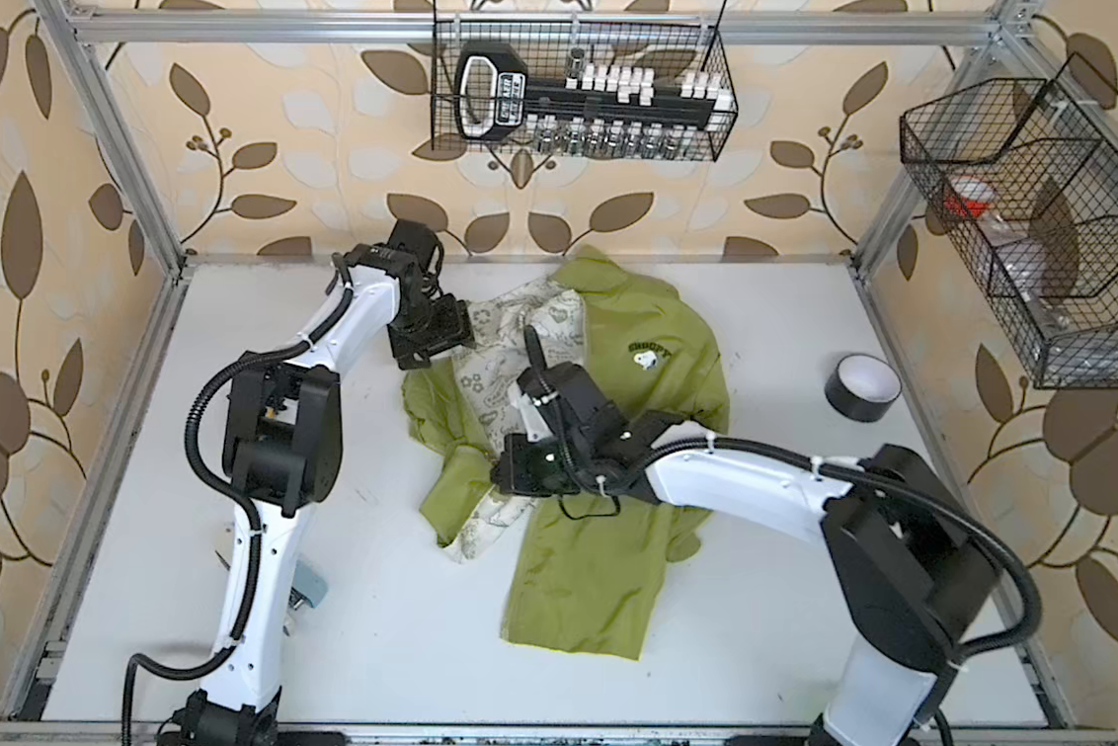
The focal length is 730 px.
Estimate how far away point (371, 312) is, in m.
0.749
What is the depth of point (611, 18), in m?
0.910
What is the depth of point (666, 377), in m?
0.981
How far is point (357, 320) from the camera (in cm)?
71.5
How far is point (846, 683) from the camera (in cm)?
60.1
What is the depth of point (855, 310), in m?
1.178
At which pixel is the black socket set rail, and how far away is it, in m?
(584, 109), 0.858 m
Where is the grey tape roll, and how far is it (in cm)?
(862, 387), 107.7 cm
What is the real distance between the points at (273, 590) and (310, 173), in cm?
68.1
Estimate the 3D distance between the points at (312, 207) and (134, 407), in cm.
41.1
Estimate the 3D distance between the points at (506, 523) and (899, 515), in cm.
48.7
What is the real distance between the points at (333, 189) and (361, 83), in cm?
19.4
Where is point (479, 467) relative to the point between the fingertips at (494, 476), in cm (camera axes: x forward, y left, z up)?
-0.2, 1.8, 1.1
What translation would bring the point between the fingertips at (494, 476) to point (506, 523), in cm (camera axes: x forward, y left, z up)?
2.4, -1.6, -6.4
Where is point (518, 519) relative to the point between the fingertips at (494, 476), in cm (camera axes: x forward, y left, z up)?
3.5, -3.1, -6.1
